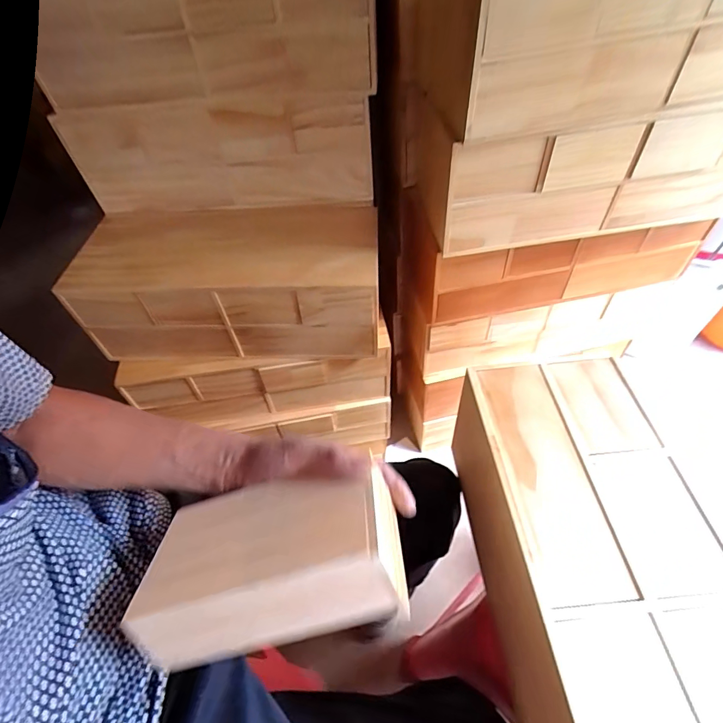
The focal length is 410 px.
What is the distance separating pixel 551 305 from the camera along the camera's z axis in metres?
0.741

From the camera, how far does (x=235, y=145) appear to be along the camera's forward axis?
2.181 ft

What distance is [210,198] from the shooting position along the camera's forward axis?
707 millimetres

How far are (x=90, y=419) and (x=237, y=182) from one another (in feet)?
1.553

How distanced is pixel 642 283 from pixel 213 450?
0.756 meters

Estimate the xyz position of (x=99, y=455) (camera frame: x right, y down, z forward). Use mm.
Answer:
(-241, 87, 379)

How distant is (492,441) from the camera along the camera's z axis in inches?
15.47

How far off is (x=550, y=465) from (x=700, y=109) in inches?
17.61

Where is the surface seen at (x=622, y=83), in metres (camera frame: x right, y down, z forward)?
(0.278, -0.296, 0.440)

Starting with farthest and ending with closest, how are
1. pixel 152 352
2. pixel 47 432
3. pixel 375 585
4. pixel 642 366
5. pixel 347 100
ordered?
pixel 642 366 > pixel 152 352 > pixel 347 100 > pixel 47 432 > pixel 375 585

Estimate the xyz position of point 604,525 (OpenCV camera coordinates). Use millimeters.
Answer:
(202, 136, 344)

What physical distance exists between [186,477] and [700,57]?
0.650 metres

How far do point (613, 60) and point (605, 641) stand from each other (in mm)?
518

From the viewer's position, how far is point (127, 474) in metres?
0.386

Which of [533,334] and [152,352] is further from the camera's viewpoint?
[533,334]

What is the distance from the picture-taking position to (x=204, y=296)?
609 millimetres

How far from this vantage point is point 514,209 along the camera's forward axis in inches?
21.32

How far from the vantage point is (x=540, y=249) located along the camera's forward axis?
23.81 inches

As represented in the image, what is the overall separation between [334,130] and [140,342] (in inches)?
18.27

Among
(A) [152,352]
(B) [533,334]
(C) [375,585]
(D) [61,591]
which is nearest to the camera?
(C) [375,585]

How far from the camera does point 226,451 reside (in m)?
0.390

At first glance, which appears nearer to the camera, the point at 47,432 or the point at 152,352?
the point at 47,432

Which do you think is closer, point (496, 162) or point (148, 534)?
point (148, 534)
